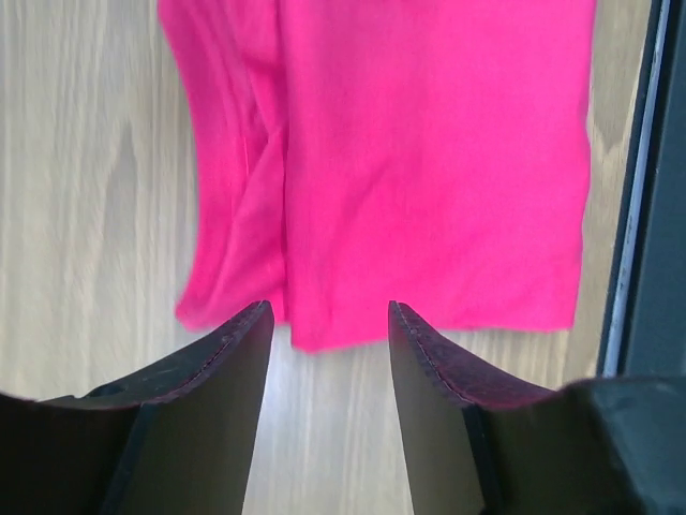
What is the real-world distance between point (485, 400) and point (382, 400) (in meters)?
0.214

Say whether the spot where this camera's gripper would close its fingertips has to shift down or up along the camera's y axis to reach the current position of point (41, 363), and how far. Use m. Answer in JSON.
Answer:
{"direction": "down", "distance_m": 0.043}

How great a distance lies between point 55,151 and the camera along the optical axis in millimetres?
239

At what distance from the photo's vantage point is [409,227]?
0.751 ft

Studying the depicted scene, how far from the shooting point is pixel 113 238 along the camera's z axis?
9.66 inches

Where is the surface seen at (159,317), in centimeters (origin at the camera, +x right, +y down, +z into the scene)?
(-11.2, 3.2, 25.1)

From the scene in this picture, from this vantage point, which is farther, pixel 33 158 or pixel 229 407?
pixel 33 158

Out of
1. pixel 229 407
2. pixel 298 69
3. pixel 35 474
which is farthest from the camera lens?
pixel 298 69

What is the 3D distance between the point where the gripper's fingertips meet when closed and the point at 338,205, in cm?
9.1

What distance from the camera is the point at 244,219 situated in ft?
0.740

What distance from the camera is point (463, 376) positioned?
8.2 centimetres

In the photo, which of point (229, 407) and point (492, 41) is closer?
point (229, 407)

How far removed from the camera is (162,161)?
0.244 metres

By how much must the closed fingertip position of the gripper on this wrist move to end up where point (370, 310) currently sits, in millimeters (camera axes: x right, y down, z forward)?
(19, 10, 83)

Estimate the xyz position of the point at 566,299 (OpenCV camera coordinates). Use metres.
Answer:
(0.127, 0.021, 0.240)

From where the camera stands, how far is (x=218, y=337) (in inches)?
4.19

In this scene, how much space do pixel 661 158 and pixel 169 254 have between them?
318mm

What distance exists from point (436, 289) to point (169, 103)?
0.613 ft

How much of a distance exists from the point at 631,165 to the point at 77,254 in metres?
0.351

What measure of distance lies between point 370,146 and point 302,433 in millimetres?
180

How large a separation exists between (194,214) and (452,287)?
0.512 ft

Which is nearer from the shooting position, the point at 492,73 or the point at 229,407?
the point at 229,407

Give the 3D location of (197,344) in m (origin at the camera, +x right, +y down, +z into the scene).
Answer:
(-0.036, 0.020, 0.102)

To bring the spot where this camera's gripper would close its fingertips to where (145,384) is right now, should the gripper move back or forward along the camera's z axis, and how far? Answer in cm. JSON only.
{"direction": "back", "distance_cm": 7.3}

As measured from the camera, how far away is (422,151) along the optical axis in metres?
0.226

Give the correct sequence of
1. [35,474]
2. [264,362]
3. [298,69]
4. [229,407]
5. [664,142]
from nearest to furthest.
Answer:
[35,474], [229,407], [264,362], [298,69], [664,142]

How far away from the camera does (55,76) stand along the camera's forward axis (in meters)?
0.235
